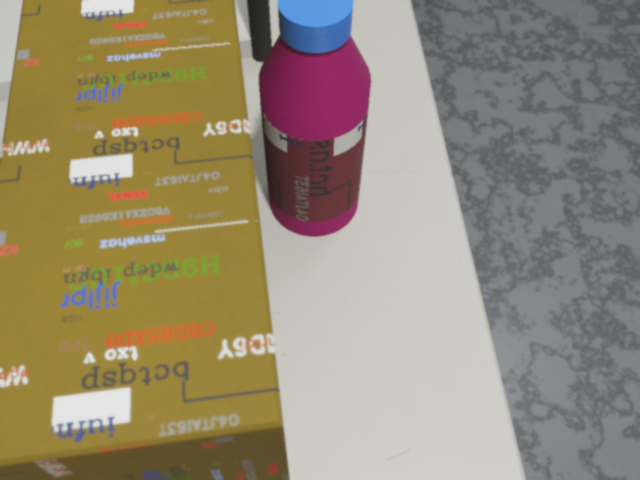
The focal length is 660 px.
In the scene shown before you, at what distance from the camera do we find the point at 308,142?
294 millimetres

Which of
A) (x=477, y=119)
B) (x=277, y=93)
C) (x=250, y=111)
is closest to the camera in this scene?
(x=277, y=93)

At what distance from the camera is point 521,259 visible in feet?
4.211

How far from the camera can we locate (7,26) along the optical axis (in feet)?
1.397

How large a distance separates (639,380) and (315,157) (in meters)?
1.059

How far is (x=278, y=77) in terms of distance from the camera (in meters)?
0.279

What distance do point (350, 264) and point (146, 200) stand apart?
22.0 centimetres

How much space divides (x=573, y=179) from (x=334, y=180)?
3.920 feet

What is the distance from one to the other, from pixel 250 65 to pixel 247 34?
0.019m

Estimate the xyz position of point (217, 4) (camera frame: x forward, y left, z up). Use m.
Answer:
(0.173, 0.027, 0.062)

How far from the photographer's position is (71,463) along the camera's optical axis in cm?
11.6

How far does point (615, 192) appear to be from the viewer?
137.3cm

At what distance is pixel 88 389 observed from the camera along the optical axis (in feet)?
0.385

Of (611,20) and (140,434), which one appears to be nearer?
(140,434)

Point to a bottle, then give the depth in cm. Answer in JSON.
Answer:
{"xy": [314, 117], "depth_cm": 28.1}

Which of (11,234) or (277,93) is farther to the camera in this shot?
(277,93)

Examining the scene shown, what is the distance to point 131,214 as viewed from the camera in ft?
0.451

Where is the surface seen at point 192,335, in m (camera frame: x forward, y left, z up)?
(0.123, 0.024, -0.018)
